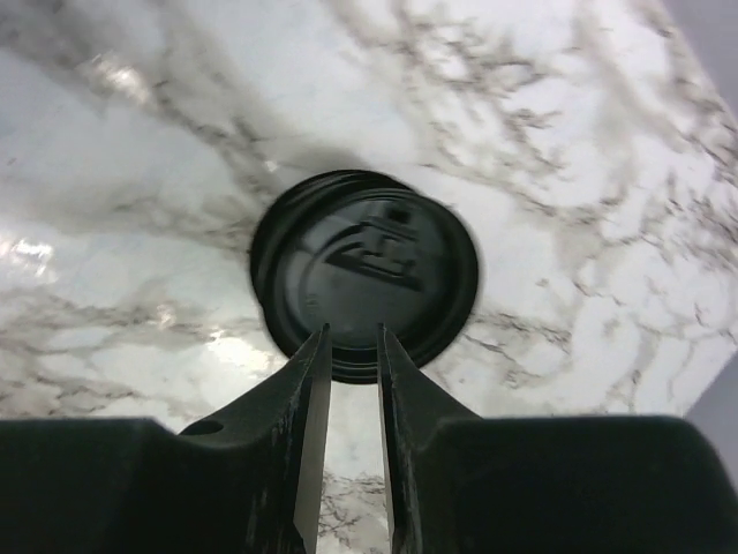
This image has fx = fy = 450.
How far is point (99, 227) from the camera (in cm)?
21.4
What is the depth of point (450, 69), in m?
0.240
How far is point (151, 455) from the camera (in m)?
0.039
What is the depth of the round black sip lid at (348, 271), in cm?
21.4
